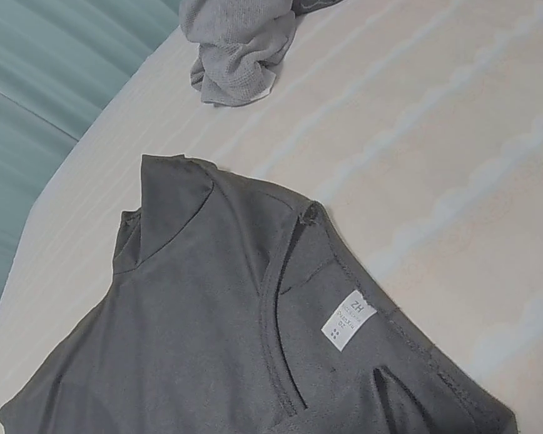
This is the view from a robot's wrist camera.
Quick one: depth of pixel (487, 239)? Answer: I'd say 16 cm.
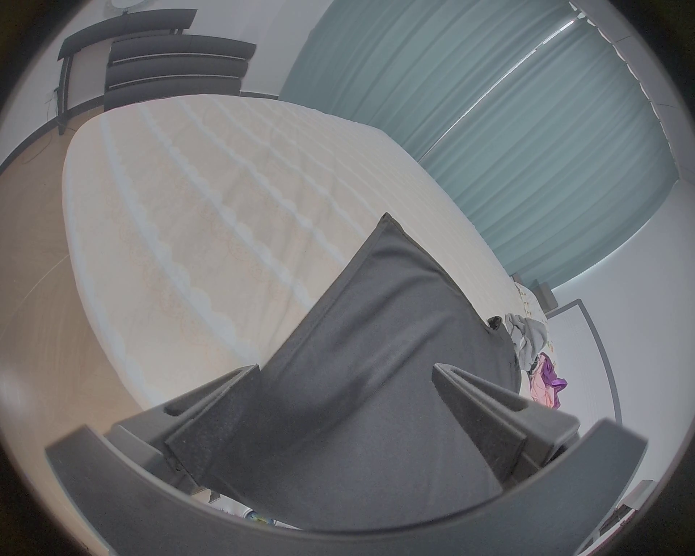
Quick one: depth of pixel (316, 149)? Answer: I'd say 36 cm.
